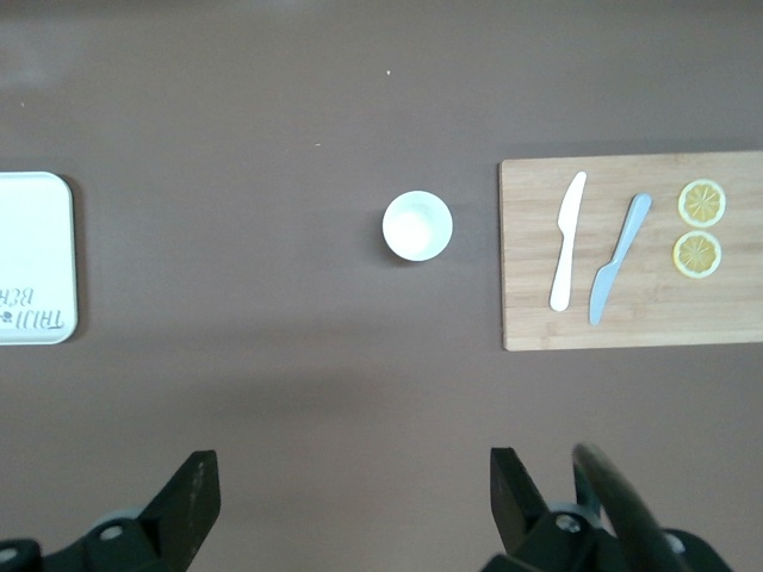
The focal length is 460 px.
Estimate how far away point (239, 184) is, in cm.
58.8
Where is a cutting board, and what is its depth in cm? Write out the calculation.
Location: (658, 306)
Opposite edges: (630, 155), (636, 346)
Size in the image = sqrt((636 - 630)^2 + (346 - 155)^2) = 191 px
True size ≈ 23.8 cm
Distance = focal length * true size / size in the image = 460 * 23.8 / 191 = 57.3 cm
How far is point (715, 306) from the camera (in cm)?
57.4
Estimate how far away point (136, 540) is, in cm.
10.1
